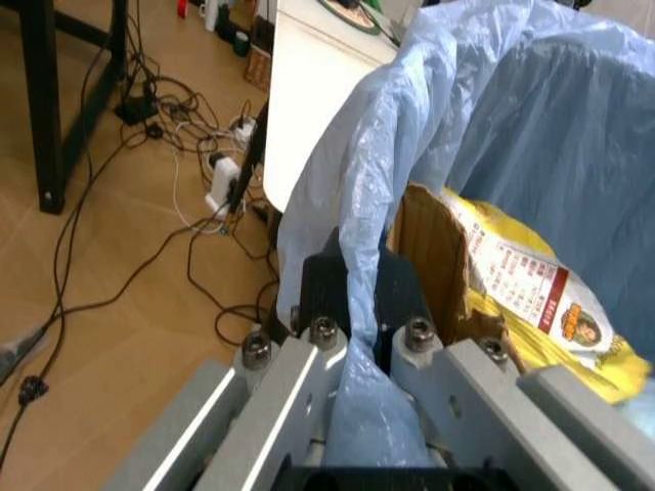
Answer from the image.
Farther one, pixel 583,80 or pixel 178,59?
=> pixel 178,59
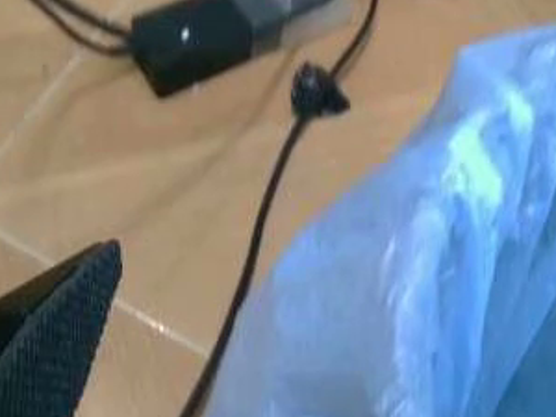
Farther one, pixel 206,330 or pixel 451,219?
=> pixel 206,330
